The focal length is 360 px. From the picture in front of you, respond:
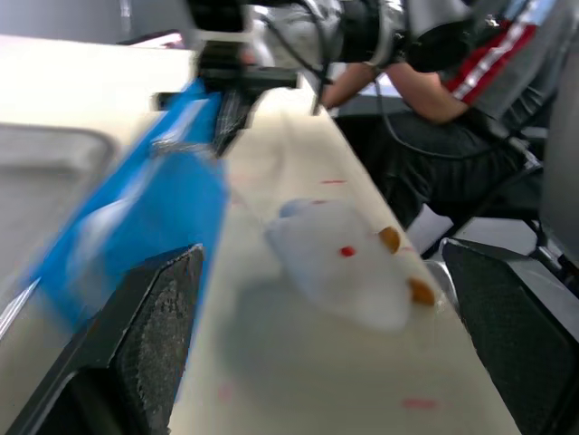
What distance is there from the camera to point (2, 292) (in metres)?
0.185

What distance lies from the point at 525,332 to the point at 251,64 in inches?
9.79

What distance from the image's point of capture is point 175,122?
179 mm

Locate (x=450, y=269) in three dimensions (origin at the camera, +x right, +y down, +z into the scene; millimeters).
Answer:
(45, 15, 99)

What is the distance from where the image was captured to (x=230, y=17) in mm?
235

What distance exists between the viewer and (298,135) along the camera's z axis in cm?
39.8

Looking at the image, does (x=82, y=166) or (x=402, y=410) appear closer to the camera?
(x=402, y=410)

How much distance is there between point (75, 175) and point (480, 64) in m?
0.888

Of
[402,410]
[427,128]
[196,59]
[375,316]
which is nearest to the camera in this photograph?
[402,410]

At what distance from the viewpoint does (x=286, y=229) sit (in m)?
0.240

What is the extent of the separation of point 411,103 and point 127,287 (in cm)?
91.9

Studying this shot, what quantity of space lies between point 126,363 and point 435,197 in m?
0.955

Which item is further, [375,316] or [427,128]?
[427,128]

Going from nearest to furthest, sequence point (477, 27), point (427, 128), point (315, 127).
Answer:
point (477, 27)
point (315, 127)
point (427, 128)

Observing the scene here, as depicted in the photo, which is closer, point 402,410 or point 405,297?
point 402,410

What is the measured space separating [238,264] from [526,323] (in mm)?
169

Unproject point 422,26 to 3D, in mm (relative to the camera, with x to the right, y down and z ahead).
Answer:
(119, -170, 317)

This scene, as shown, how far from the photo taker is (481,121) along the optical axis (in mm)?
889

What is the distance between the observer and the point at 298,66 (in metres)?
0.298

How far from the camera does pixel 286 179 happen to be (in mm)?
317

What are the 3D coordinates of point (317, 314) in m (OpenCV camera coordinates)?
(0.015, 0.053, 0.192)

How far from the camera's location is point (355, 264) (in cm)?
22.6

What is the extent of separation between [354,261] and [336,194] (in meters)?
0.089
